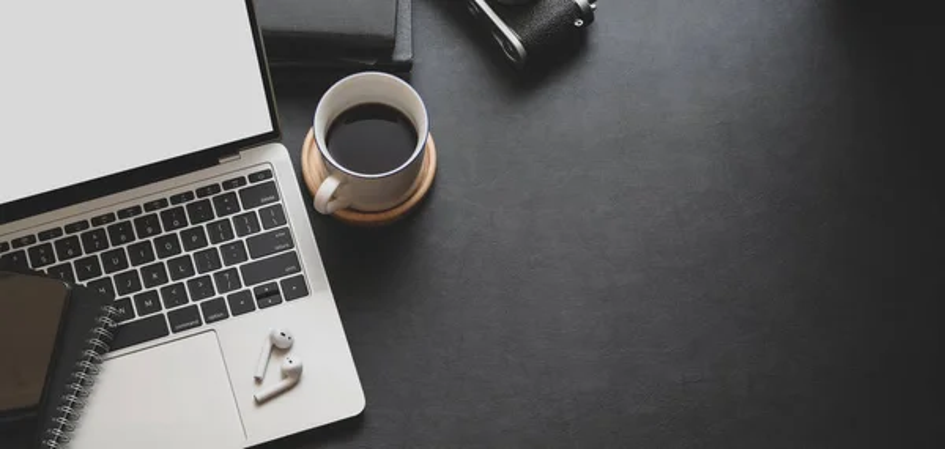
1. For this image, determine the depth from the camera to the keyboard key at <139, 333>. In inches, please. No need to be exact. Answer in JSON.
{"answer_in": 45}
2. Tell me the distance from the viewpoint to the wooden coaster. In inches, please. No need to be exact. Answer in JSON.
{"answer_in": 46}
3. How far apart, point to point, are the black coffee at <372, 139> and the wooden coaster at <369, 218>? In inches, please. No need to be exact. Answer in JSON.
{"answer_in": 2}
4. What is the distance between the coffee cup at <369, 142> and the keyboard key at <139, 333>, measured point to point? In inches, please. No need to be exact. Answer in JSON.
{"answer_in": 8}
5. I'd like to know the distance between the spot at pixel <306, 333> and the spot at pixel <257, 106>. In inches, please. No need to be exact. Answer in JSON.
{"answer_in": 7}
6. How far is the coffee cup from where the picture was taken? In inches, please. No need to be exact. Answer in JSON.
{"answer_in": 46}
